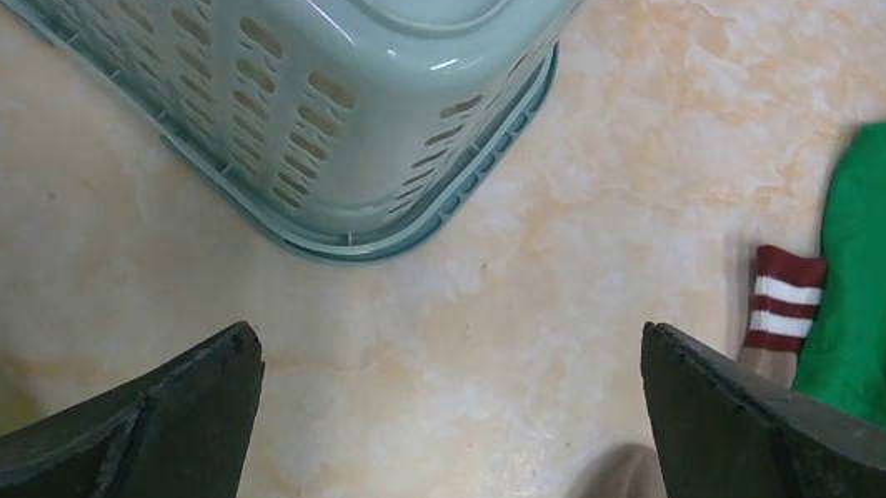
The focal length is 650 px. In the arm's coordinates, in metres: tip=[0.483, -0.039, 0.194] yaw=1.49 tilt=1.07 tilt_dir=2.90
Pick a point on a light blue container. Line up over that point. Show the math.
Light blue container: pixel (333, 27)
Going straight down, the gripper lands at: (355, 358)
Gap right in the image ≈ -0.030 m
Gap up in the image ≈ 0.072 m
Image right, in the arm's axes = (cos(yaw), sin(yaw)) = (cos(1.49), sin(1.49)) = (0.081, 0.997)
Image up, in the arm's axes = (-sin(yaw), cos(yaw)) = (-0.997, 0.081)
Move = gap right · image right + gap up · image up = -0.030 · (0.081, 0.997) + 0.072 · (-0.997, 0.081) = (-0.074, -0.024) m
Target = tip + move = (0.483, -0.039) + (-0.074, -0.024) = (0.409, -0.063) m
Length of the move = √((-0.074)² + (-0.024)²) = 0.078 m
Lined up before moving (within 0.02 m)? 0.078 ≥ 0.02, so no
